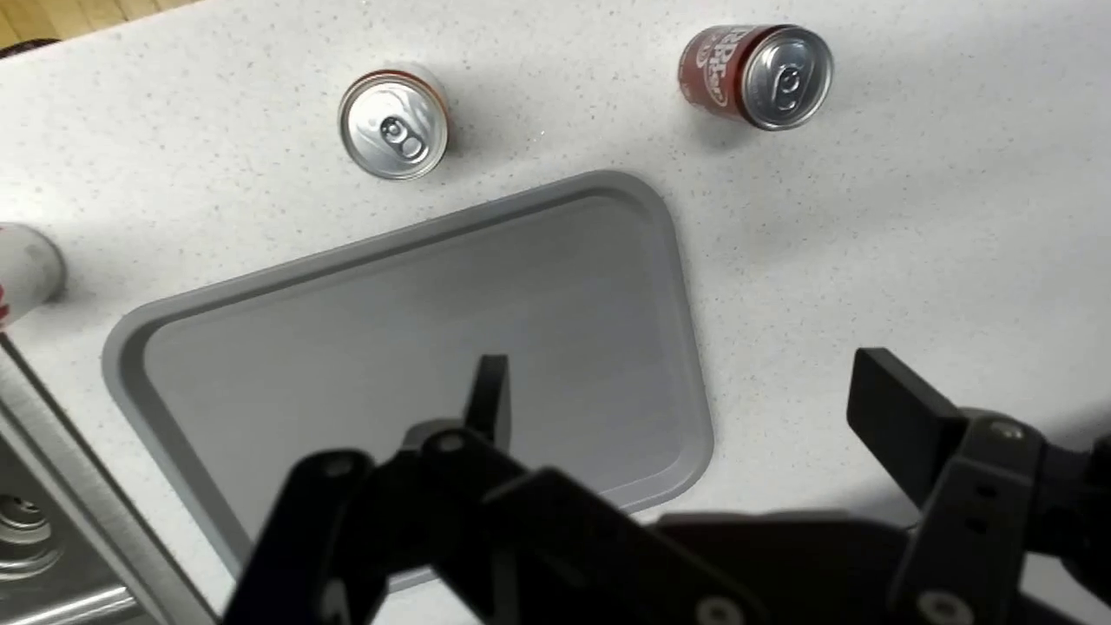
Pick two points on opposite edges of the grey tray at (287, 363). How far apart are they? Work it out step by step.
Physical size ≈ 41.1 cm
Edges: (167, 473), (690, 317)
Size in the image = √((690 - 167)² + (473 - 317)²) = 546 px
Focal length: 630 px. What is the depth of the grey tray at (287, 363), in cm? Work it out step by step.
Distance = focal length · physical size / size in the image = 630 · 41.1 / 546 = 47.4 cm
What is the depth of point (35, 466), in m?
0.467
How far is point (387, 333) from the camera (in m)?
0.473
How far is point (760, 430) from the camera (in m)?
0.573
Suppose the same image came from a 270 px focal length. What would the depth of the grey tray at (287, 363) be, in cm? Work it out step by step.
Distance = focal length · physical size / size in the image = 270 · 41.1 / 546 = 20.3 cm
